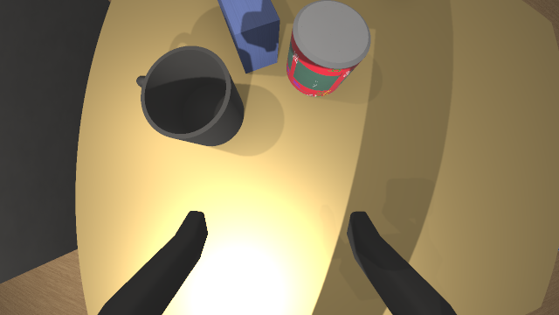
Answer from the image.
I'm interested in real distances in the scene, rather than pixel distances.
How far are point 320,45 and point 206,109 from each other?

about 0.17 m

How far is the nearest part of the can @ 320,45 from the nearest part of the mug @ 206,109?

about 0.06 m

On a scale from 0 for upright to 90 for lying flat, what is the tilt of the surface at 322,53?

about 89 degrees

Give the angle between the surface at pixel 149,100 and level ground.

about 90 degrees

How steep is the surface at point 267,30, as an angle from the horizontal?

about 90 degrees

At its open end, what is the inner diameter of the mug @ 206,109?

about 0.08 m

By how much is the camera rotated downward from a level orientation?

about 88 degrees

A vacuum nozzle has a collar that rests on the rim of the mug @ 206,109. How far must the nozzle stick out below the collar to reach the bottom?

about 0.11 m

